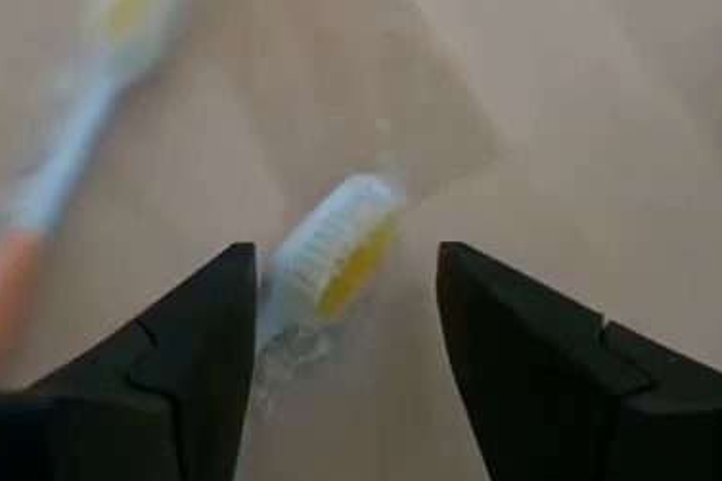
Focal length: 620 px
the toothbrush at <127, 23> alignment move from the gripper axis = 4.7 cm left, 3.5 cm up
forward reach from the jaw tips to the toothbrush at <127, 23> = 4.5 cm
